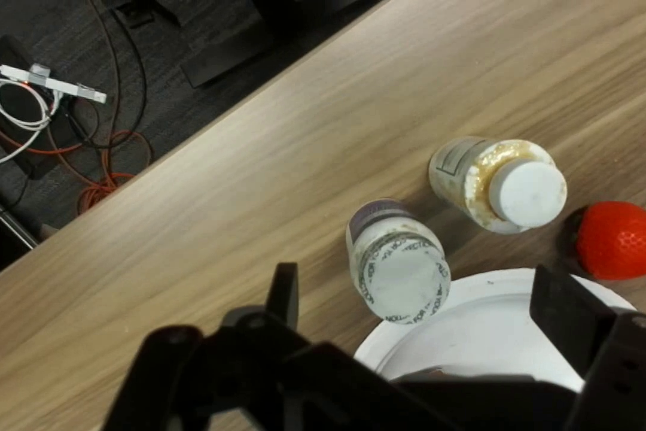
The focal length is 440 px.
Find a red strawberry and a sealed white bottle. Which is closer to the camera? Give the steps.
Red strawberry: at (625, 240), depth: about 23.2 cm
Sealed white bottle: at (398, 260), depth: about 18.9 cm
Depths: 18.9 < 23.2
Answer: sealed white bottle
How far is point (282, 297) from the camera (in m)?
0.129
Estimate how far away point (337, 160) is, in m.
0.263
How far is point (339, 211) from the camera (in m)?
0.269
